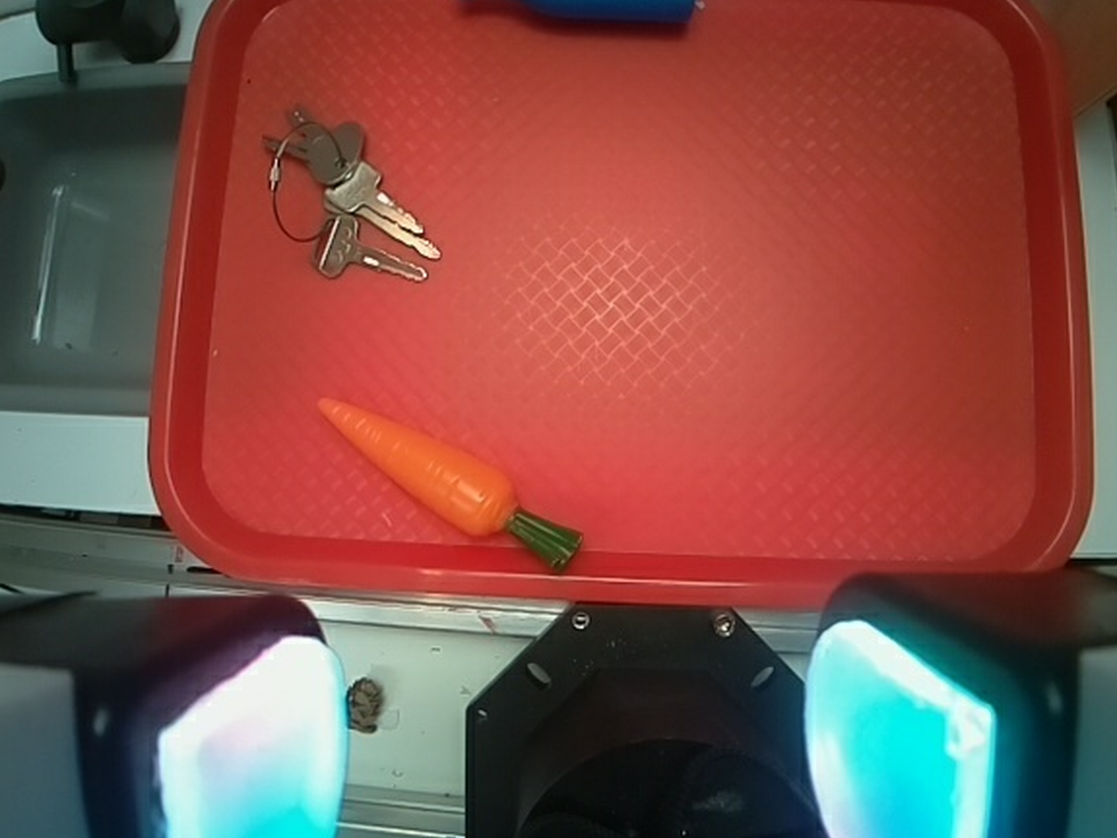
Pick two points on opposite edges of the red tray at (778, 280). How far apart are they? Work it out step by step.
Real size ≈ 41.6 cm
Edges: (169, 252), (1082, 282)
Apparent size = √((1082 − 169)² + (282 − 252)²) = 913 px
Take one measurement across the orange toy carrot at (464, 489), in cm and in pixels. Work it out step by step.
Real size ≈ 12.9 cm
Edges: (326, 397), (568, 559)
Apparent size = √((568 − 326)² + (559 − 397)²) = 291 px
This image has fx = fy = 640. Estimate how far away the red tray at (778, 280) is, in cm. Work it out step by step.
Distance from the camera = focal length × real size ÷ apparent size = 640 × 41.6 ÷ 913 = 29.2 cm
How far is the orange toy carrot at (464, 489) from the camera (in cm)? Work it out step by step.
Distance from the camera = focal length × real size ÷ apparent size = 640 × 12.9 ÷ 291 = 28.4 cm
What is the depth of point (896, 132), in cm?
29.3
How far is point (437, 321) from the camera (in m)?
0.293
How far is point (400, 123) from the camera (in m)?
0.304
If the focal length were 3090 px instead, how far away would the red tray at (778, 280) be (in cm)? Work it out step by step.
Distance from the camera = focal length × real size ÷ apparent size = 3090 × 41.6 ÷ 913 = 140.8 cm
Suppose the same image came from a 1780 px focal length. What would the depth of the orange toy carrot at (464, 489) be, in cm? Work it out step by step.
Distance from the camera = focal length × real size ÷ apparent size = 1780 × 12.9 ÷ 291 = 78.9 cm
